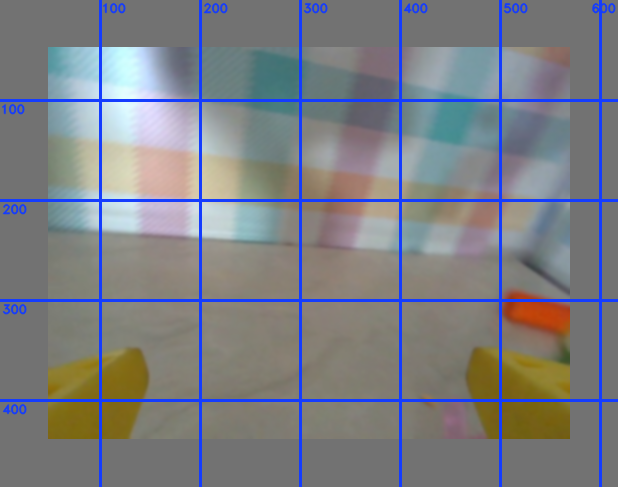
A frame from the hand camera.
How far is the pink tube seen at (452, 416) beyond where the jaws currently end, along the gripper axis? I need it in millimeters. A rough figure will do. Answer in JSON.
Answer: {"estimate_mm": 178}
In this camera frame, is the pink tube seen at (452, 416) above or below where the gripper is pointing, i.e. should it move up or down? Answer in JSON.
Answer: {"estimate": "down"}
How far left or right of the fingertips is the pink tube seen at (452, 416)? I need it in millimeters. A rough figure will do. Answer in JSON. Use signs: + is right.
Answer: {"right_mm": 174}
